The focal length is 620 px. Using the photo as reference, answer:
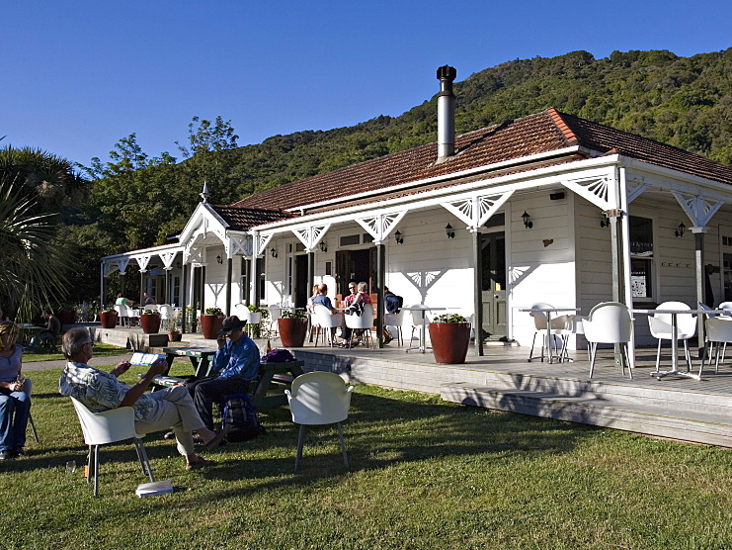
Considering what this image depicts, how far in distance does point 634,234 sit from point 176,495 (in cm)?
955

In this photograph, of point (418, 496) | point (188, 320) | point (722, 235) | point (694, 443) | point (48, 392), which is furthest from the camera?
point (188, 320)

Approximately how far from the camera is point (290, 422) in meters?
6.83

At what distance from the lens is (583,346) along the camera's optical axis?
10.2 m

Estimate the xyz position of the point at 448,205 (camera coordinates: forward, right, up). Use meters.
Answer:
(9.82, 1.33, 1.11)

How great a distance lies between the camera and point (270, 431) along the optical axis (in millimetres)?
6397

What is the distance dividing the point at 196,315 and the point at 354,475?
41.7 feet

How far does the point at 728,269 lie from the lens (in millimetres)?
13105

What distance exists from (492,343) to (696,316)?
366 cm

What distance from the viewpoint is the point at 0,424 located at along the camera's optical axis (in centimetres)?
561

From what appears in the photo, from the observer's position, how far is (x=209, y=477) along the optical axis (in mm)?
4795

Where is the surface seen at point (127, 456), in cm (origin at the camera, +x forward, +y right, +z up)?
(543, -199, -152)

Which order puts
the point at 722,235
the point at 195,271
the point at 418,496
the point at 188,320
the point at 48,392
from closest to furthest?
the point at 418,496 < the point at 48,392 < the point at 722,235 < the point at 188,320 < the point at 195,271

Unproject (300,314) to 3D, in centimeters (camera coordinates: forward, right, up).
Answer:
(1165, -119, -71)

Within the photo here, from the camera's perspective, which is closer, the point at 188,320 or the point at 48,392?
the point at 48,392

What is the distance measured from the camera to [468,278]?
11.7 meters

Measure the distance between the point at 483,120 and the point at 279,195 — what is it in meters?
27.0

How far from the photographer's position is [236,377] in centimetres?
597

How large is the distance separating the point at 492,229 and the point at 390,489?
7.79m

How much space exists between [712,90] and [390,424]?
48.2 meters

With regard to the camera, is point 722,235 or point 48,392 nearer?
point 48,392

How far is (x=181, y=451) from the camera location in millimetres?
5060

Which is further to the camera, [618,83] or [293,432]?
[618,83]
